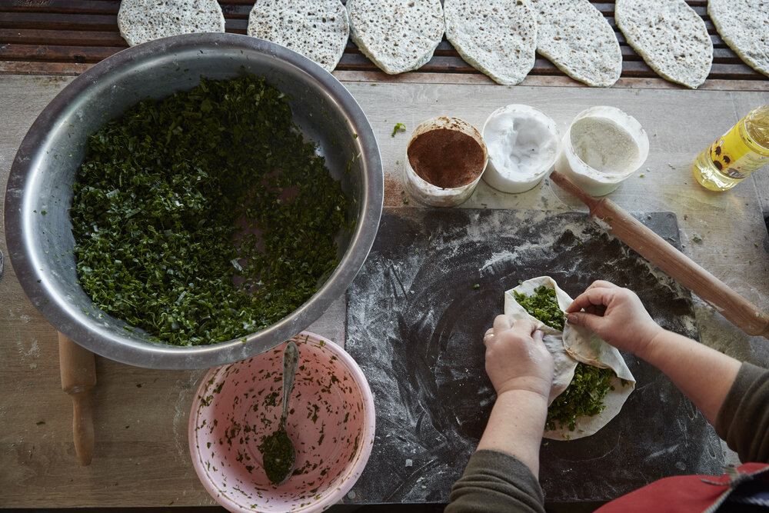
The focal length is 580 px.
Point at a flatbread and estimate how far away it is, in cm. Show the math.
Position in the image: (572, 354)
Edge pixels: (529, 279), (610, 419)
Size in the image = √((610 − 529)² + (419 − 279)²) = 162 px
Actual size ≈ 21.0 cm
Depth = focal length × actual size ÷ size in the image = 580 × 21.0 ÷ 162 = 75.2 cm
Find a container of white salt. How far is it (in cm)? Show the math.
Position in the image: (602, 149)
Edge pixels: (568, 178), (637, 120)
Size in the image = √((637 − 568)² + (178 − 120)²) = 90 px
Actual size ≈ 13.3 cm
Depth = focal length × actual size ÷ size in the image = 580 × 13.3 ÷ 90 = 85.7 cm
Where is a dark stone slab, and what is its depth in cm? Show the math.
Position in the image: (447, 371)
Edge pixels: (349, 300), (712, 429)
Size in the image = √((712 − 349)² + (429 − 300)²) = 385 px
Actual size ≈ 53.1 cm
Depth = focal length × actual size ÷ size in the image = 580 × 53.1 ÷ 385 = 80.0 cm
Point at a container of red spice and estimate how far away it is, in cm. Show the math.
Position in the image: (444, 161)
Edge pixels: (427, 204), (461, 119)
Size in the image = √((461 − 427)² + (204 − 119)²) = 92 px
Actual size ≈ 13.1 cm
Depth = focal length × actual size ÷ size in the image = 580 × 13.1 ÷ 92 = 82.6 cm
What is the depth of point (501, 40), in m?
0.926
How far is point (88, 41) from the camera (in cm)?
91.5
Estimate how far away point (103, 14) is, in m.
0.930
